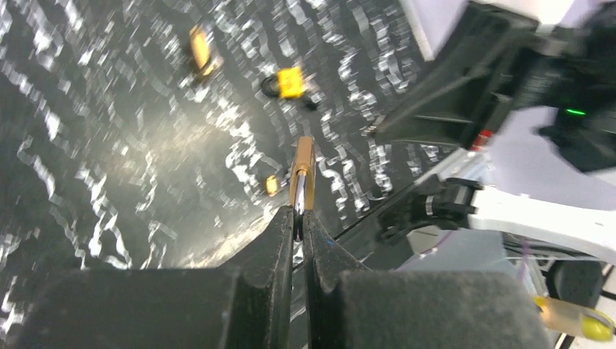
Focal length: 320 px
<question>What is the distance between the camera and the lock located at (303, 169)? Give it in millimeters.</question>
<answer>Around 149mm</answer>
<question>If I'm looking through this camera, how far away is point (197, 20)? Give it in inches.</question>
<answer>Around 19.2in</answer>
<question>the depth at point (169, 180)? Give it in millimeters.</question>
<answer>Around 451mm</answer>
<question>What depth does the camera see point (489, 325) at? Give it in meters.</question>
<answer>Around 0.030m</answer>
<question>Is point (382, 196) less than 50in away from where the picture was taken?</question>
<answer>Yes</answer>
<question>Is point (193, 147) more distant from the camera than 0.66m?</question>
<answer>No</answer>
